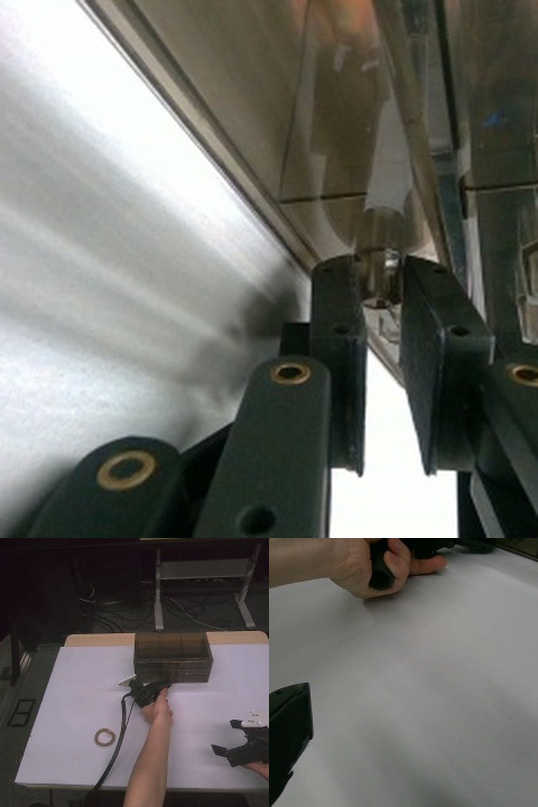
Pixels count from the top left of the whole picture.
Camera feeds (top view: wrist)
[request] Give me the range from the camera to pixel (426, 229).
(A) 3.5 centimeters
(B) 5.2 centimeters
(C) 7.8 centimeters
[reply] C
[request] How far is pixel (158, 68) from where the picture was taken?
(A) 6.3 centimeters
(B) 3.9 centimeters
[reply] A
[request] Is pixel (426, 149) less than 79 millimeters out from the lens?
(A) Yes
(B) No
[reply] A
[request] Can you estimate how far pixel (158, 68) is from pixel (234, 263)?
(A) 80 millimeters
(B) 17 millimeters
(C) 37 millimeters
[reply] C
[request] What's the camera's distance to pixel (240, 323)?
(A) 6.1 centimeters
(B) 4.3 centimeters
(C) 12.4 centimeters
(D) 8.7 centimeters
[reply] D
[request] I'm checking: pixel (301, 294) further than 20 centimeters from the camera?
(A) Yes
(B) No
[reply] B
